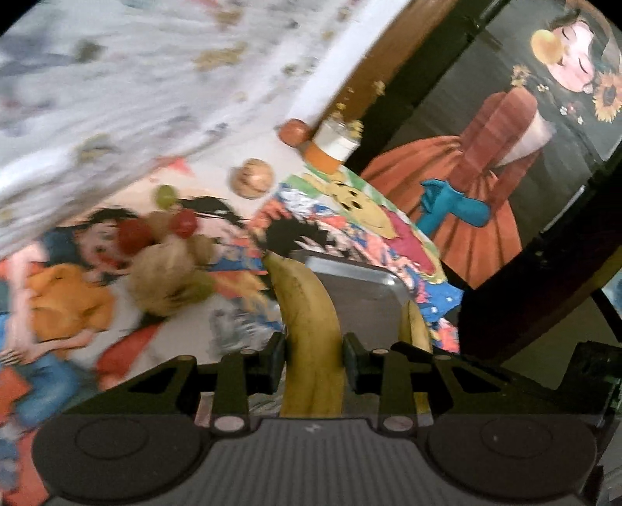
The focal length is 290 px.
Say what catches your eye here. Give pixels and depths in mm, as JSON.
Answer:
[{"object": "metal tray", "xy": [366, 284], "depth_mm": 384}, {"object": "reddish fruit", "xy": [294, 130], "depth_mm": 549}, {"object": "yellow banana", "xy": [307, 308], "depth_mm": 144}, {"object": "striped round fruit", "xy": [251, 179], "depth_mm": 337}, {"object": "orange-and-white jar", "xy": [331, 144], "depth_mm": 523}]

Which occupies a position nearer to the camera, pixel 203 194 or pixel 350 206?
pixel 203 194

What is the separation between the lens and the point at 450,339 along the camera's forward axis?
1.374 feet

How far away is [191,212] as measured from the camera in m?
0.254

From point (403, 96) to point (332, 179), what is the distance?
15.35 inches

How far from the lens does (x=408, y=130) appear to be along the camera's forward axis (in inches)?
29.14

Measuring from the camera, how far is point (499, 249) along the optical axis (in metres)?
0.841

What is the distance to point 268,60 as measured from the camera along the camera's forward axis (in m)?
0.293

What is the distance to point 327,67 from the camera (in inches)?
20.60

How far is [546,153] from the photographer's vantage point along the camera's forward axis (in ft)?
2.038

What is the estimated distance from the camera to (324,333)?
137 mm

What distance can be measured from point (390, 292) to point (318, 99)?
45.8 cm

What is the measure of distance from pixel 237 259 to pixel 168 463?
0.249 metres

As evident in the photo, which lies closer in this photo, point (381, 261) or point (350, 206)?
point (381, 261)

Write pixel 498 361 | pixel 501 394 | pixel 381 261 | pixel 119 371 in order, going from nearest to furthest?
1. pixel 501 394
2. pixel 119 371
3. pixel 381 261
4. pixel 498 361

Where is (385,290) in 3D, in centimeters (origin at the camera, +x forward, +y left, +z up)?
(39.9, -10.2, -3.0)

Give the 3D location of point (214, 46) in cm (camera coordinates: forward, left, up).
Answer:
(17.5, 8.2, 18.4)

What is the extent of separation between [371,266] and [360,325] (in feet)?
0.338
